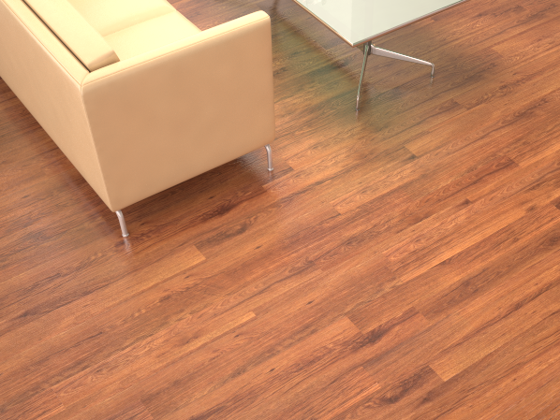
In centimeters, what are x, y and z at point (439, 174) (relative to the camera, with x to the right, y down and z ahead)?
(78, -17, 407)

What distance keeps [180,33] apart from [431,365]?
6.73ft

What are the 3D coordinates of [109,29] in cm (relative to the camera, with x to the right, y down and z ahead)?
(-82, -86, 428)

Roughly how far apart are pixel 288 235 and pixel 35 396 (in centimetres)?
130

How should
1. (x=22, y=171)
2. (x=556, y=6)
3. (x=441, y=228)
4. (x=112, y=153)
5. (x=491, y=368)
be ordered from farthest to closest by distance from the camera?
(x=556, y=6)
(x=22, y=171)
(x=441, y=228)
(x=112, y=153)
(x=491, y=368)

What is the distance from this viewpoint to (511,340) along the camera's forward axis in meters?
3.30

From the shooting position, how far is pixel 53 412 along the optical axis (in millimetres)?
3127

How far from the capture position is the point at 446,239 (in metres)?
3.74

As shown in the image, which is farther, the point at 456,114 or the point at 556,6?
the point at 556,6

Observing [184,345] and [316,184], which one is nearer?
[184,345]

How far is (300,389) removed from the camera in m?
3.16

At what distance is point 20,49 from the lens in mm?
3772

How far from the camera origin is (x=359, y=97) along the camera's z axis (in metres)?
4.41

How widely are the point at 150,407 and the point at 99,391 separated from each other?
22cm

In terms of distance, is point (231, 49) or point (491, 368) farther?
point (231, 49)

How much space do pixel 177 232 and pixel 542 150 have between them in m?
1.87

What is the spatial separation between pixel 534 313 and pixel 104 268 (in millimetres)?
1860

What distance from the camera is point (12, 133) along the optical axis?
437 centimetres

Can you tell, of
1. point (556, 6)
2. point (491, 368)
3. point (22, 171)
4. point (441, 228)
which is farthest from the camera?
point (556, 6)

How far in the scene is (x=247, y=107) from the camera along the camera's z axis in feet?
12.4

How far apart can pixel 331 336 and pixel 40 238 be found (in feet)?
4.61

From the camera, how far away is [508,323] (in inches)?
133

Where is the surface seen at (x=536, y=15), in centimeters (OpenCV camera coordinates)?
(154, -116, 509)
